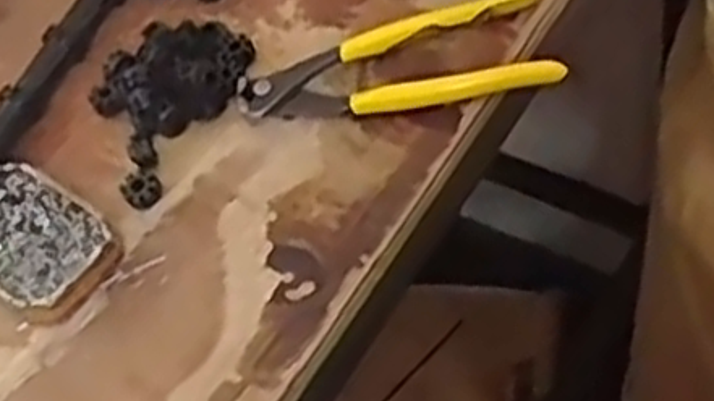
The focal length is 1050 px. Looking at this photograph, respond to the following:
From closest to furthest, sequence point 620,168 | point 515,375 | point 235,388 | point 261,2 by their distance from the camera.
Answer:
point 235,388
point 261,2
point 620,168
point 515,375

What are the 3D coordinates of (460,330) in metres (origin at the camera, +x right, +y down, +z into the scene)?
(0.120, 0.151, 1.212)

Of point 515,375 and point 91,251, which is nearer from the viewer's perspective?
point 91,251

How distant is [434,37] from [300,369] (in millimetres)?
190

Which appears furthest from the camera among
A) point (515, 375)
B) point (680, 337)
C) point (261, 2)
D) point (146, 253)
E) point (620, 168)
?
point (515, 375)

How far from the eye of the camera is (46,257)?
51.3 centimetres

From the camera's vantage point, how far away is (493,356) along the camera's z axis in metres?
1.200

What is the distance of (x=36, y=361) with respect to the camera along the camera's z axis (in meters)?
0.497

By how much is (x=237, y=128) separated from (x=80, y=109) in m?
0.097

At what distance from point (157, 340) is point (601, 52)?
1.994ft

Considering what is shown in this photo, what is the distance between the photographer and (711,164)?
66.6 centimetres

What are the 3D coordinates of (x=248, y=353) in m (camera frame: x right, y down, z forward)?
(-0.049, 0.069, 0.475)

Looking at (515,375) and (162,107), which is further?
(515,375)

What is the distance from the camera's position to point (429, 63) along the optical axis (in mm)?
544

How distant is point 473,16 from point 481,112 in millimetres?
54

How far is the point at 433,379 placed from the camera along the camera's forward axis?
1189mm

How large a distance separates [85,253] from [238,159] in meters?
0.089

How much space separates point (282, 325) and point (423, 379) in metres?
0.739

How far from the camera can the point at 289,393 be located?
0.463 m

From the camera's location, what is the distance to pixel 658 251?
742mm

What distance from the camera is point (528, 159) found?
3.687ft

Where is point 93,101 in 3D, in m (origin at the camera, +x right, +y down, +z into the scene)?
(-0.142, -0.054, 0.567)
